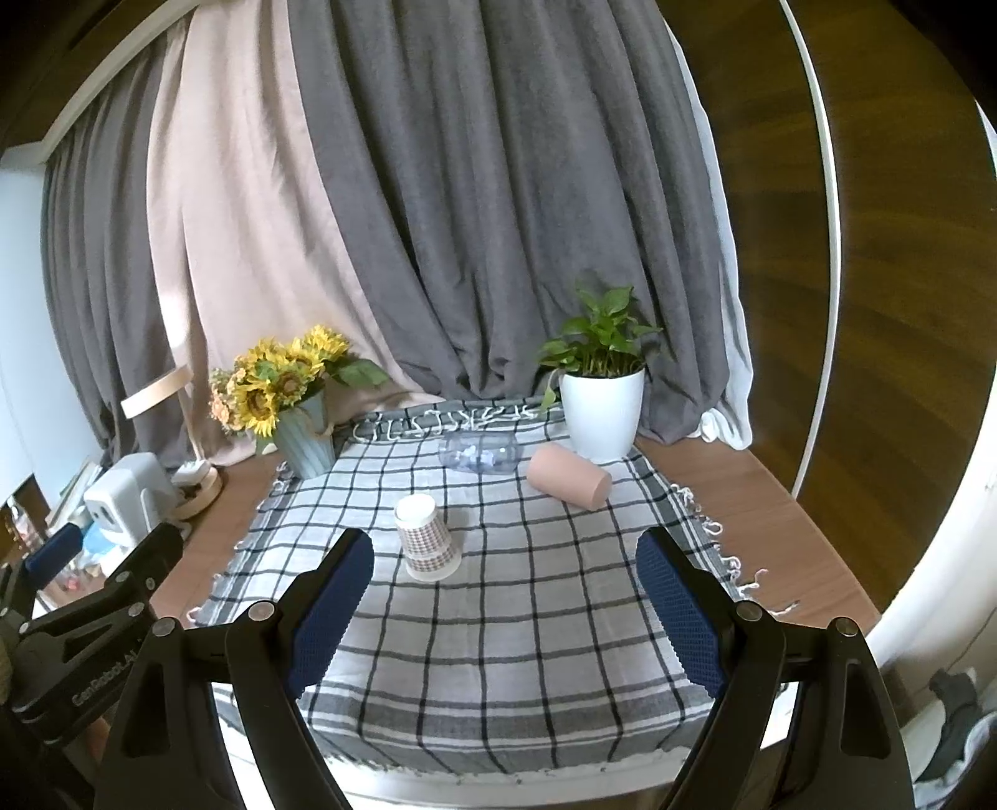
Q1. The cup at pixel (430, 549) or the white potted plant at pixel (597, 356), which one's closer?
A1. the cup

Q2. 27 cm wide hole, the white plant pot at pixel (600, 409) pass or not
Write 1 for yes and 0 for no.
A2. 1

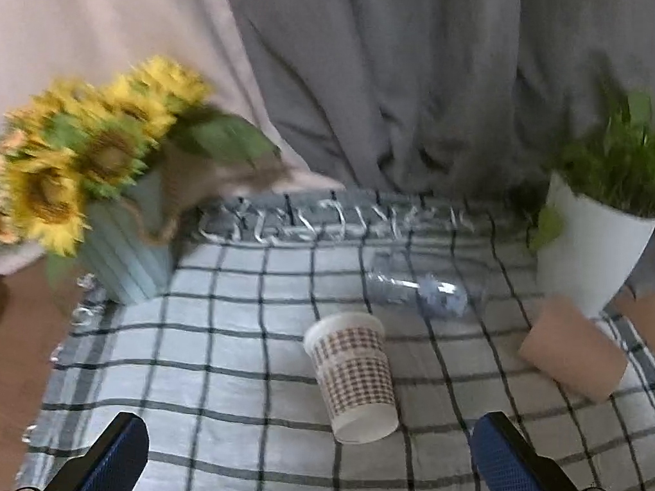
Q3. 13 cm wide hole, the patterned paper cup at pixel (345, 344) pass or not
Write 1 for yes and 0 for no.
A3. 1

